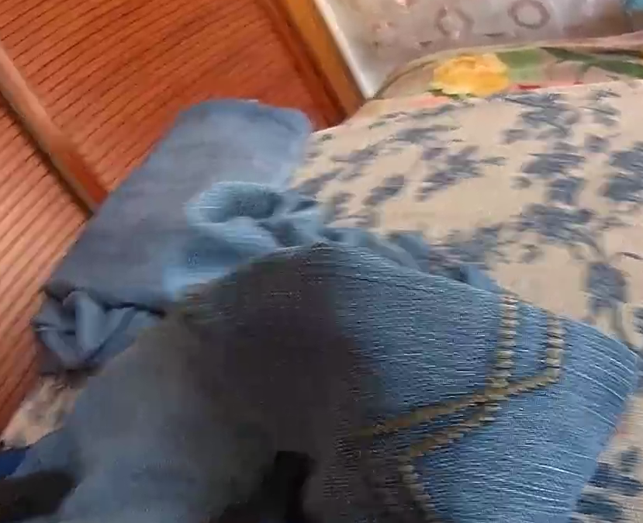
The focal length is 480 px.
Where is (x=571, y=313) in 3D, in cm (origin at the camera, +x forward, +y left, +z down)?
(15.0, -8.7, 1.6)

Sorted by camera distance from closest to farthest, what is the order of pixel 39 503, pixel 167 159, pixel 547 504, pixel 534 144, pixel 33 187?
pixel 547 504 < pixel 39 503 < pixel 534 144 < pixel 167 159 < pixel 33 187

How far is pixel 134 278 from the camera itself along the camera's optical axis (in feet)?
0.92

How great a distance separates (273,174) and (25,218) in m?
0.64

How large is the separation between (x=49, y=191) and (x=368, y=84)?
1.80m

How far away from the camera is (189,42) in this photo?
97.7 cm

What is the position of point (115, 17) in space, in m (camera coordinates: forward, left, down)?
(0.837, 0.435, -0.519)

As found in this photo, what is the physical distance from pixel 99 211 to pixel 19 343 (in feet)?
1.69

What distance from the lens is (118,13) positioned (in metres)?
0.84

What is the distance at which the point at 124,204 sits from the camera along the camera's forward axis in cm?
37.8

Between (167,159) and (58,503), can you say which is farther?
(167,159)

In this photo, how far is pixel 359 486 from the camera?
3.37 inches

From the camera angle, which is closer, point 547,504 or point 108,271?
point 547,504

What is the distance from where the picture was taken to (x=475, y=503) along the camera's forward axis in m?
0.07

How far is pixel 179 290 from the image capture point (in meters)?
0.27

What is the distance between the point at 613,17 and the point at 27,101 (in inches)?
73.63

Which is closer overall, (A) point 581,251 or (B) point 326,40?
(A) point 581,251

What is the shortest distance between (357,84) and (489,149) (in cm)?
213.9

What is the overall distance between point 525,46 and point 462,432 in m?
1.29

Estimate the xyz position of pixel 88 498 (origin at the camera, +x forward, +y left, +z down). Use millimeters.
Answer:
(138, 85, 78)

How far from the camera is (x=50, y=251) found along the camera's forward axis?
0.79 m

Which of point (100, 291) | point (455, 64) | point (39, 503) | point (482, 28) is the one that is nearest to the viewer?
point (39, 503)

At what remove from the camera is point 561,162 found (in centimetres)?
22.0
